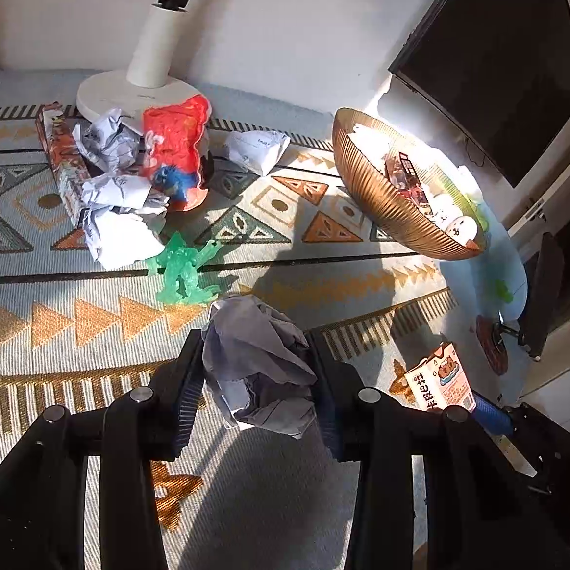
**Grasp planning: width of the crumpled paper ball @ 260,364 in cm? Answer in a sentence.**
I'd estimate 3.7 cm.

